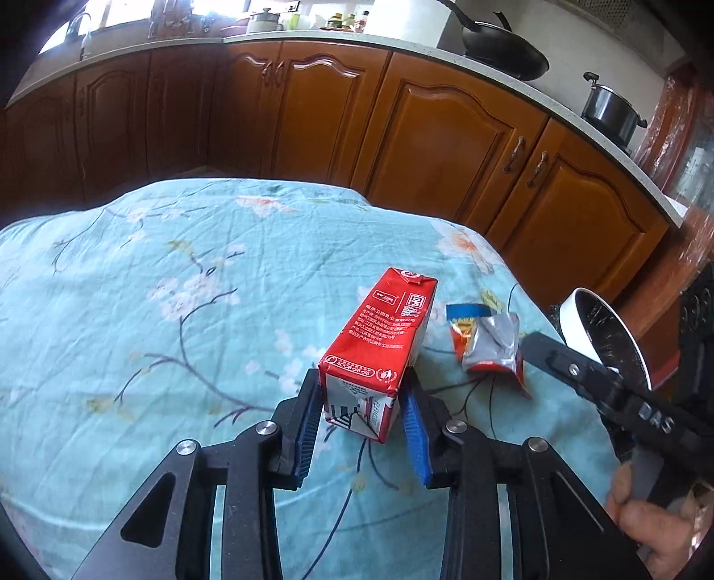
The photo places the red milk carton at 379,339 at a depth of eleven centimetres.
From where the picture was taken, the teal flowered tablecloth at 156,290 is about fourteen centimetres away.
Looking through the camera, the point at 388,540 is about nine centimetres away.
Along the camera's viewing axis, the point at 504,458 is six centimetres out.
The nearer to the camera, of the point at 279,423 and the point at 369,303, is the point at 279,423.
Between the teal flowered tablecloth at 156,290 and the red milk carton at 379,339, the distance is fifteen centimetres.
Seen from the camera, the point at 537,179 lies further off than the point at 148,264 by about thirty-eight centimetres.
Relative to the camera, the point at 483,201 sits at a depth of sixty-five centimetres.
